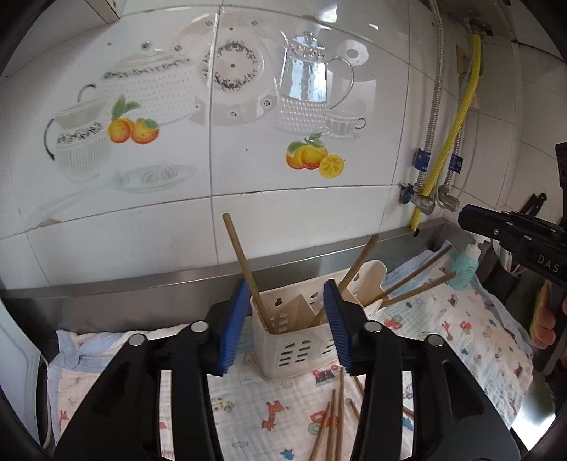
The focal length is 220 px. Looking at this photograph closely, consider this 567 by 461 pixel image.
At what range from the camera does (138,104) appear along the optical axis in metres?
0.169

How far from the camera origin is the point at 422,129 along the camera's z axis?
354 millimetres

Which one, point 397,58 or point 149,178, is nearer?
point 149,178

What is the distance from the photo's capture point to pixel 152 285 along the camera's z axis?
0.851ft

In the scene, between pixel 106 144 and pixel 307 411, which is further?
pixel 307 411

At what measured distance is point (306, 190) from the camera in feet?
1.043

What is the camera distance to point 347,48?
0.734 ft

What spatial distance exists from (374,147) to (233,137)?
0.232 m

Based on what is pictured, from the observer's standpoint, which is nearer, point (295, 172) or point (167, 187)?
point (167, 187)

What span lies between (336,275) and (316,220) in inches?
4.20

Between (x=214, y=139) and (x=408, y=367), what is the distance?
0.265m

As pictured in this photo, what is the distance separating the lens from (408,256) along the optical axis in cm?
51.2

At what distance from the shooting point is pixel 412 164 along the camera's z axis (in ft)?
1.274

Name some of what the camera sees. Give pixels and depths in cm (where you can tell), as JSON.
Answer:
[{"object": "printed cotton cloth", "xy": [471, 340]}, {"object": "cream plastic slotted utensil holder", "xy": [298, 340], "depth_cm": 21.1}, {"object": "tiled wall", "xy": [142, 227], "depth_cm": 24.0}]

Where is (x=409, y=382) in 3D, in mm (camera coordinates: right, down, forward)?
(201, 249, 249)

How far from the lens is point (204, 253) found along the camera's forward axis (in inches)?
11.74

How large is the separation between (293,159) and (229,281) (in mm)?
194

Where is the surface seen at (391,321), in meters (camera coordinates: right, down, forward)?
(0.207, 0.181, 0.366)
